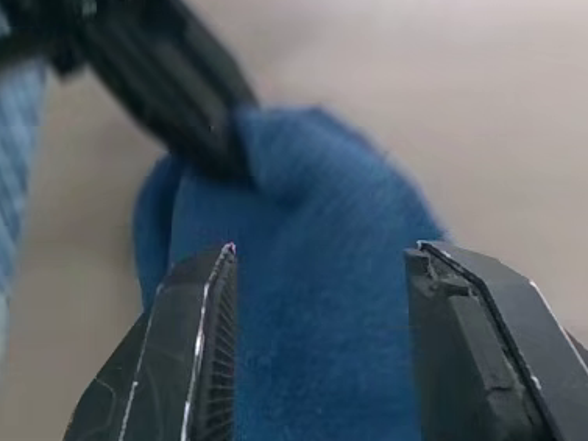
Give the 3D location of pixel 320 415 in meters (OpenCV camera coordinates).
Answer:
(0.006, 0.043, 0.138)

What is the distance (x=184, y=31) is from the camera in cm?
17.9

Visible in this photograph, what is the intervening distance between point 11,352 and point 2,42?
3.37 inches

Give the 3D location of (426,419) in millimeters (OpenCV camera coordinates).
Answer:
(18, 27, 83)

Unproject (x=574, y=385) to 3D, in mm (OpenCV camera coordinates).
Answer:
(29, 17, 65)

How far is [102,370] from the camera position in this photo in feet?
0.22

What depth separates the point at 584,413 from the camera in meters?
0.06

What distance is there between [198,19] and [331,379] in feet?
0.37

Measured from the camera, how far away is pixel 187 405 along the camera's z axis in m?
0.06

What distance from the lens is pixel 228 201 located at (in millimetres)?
162

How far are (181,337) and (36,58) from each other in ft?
0.44

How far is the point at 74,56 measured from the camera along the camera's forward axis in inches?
6.94

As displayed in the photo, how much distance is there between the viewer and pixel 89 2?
16.5 centimetres

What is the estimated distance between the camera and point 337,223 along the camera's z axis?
159 millimetres

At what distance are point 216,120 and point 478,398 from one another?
12.3 cm

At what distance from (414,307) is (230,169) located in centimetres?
8.7

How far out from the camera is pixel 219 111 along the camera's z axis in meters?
0.17
